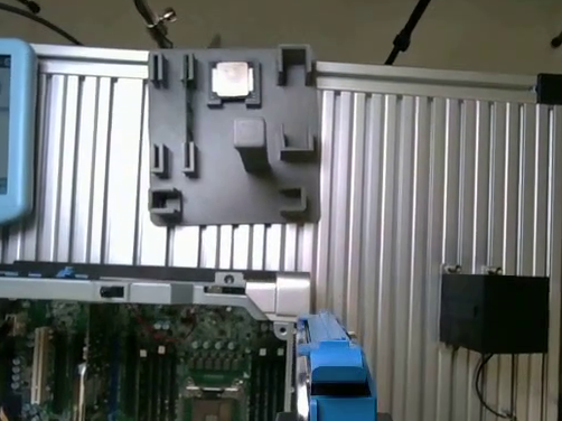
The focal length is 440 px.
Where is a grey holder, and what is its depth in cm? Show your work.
Position in the image: (209, 136)
Opposite edges: (231, 50), (235, 223)
Size in the image = sqrt((235 - 231)**2 + (223 - 50)**2) = 173 px
Real size ~ 21.6 cm
Depth = focal length * real size / size in the image = 440 * 21.6 / 173 = 54.9 cm
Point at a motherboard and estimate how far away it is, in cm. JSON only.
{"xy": [128, 390], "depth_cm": 51.2}
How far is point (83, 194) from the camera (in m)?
0.537
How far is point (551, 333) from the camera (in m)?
0.555
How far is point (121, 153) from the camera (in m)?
0.541
